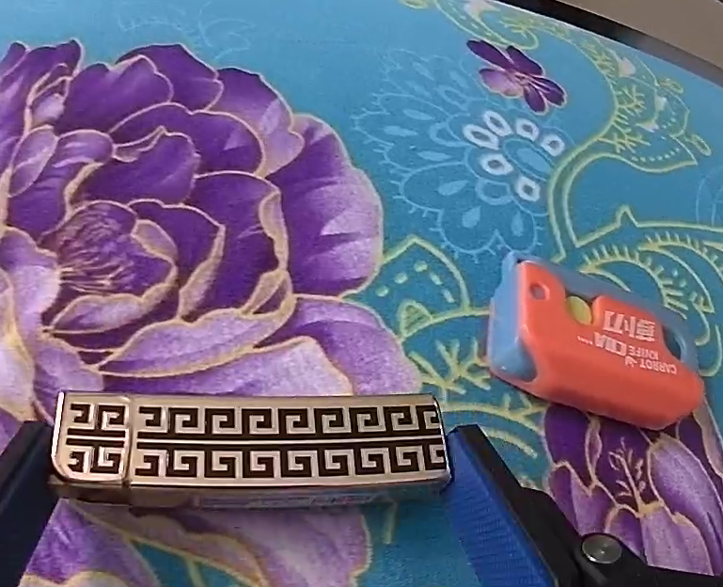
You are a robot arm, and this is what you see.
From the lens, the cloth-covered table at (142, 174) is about 6.5 inches away.
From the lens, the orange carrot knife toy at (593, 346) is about 5.8 inches away.
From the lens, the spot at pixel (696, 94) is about 11.4 inches away.
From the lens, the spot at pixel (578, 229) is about 7.8 inches away.
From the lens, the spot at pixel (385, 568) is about 4.7 inches away.
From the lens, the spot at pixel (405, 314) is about 6.3 inches away.
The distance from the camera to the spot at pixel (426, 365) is 6.0 inches.
